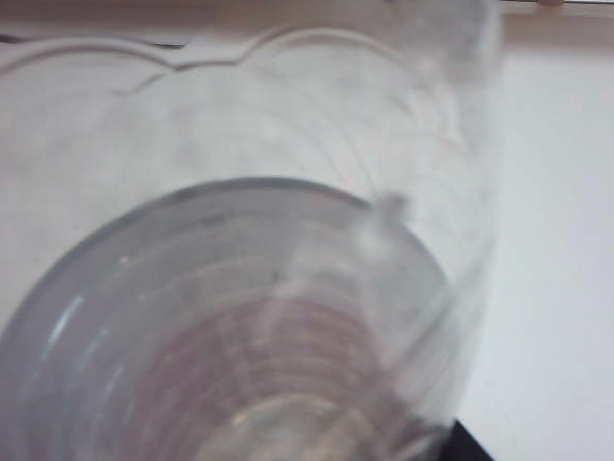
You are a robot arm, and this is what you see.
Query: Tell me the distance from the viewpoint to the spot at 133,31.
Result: 0.460 meters, roughly.
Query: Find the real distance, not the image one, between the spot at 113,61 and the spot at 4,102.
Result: The distance is about 0.091 meters.
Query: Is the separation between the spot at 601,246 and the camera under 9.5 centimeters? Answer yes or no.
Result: No.
